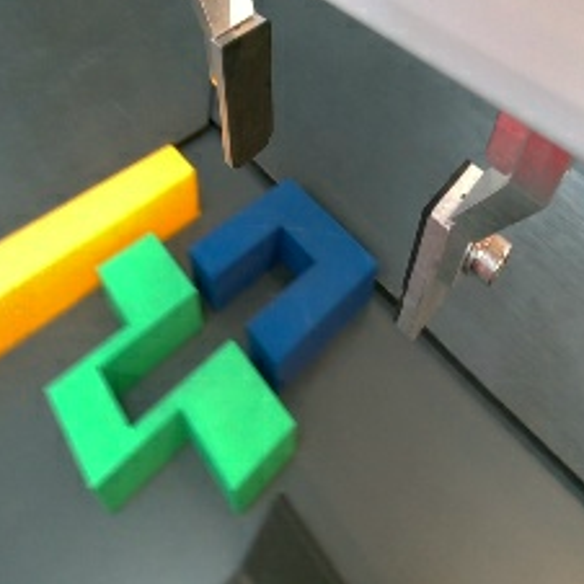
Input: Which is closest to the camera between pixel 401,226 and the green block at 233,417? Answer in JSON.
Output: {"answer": "green block at 233,417"}
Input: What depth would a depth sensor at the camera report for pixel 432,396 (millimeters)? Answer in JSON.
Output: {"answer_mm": 278}
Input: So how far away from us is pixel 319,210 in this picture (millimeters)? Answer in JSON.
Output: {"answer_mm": 323}
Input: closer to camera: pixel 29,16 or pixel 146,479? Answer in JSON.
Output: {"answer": "pixel 146,479"}
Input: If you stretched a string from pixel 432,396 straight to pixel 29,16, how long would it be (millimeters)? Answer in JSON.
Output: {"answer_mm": 388}
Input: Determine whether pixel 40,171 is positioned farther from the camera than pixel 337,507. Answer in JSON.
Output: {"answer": true}
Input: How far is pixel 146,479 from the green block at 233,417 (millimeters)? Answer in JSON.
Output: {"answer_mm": 63}
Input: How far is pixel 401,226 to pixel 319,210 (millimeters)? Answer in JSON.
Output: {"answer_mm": 65}
